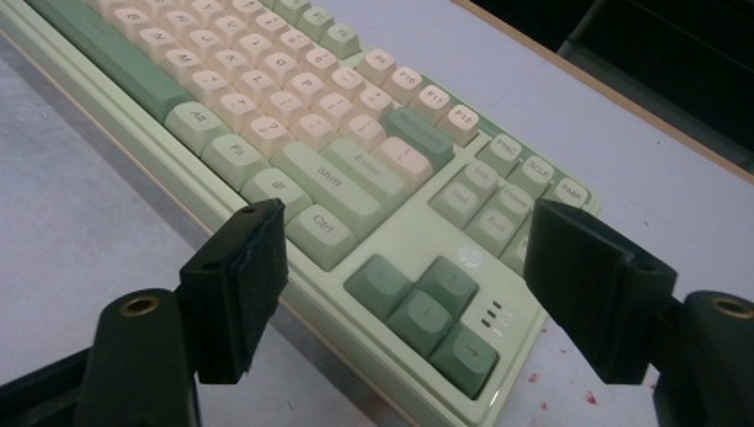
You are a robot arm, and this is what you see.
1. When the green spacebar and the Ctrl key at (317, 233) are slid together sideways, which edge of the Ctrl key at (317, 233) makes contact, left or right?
Left.
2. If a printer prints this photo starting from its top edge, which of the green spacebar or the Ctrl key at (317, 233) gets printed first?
The green spacebar.
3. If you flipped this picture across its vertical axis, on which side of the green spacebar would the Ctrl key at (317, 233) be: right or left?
Left.
